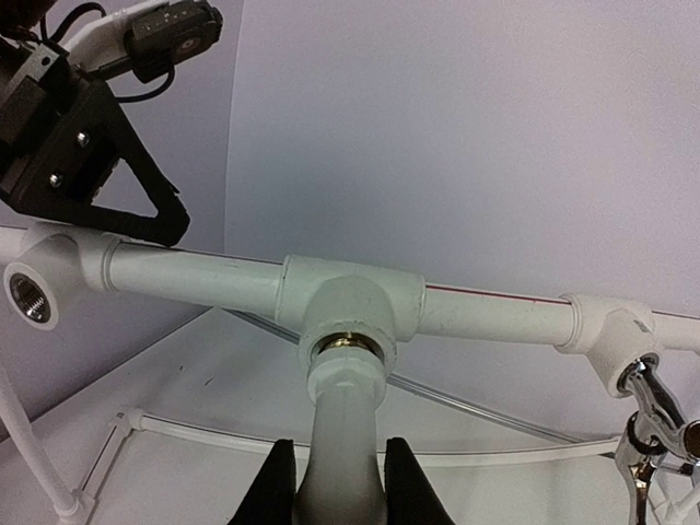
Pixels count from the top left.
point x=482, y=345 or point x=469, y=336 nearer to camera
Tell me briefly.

That would be point x=469, y=336.

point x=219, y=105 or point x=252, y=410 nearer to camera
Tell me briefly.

That would be point x=252, y=410.

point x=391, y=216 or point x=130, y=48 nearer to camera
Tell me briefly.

That would be point x=130, y=48.

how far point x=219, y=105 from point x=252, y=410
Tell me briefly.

Roughly 55.8cm.

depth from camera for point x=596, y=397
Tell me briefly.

Estimated at 55.1cm.

